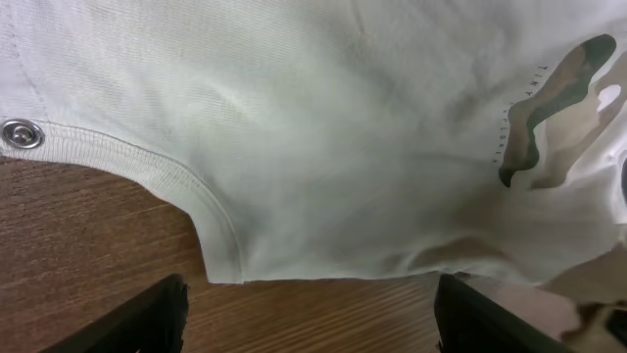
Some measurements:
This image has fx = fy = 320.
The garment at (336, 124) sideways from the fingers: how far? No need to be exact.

1 cm right

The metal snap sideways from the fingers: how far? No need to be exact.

9 cm left

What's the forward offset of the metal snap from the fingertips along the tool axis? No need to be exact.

2 cm

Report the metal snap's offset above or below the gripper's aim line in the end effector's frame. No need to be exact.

4 cm up

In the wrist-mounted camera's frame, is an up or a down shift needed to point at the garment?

Up

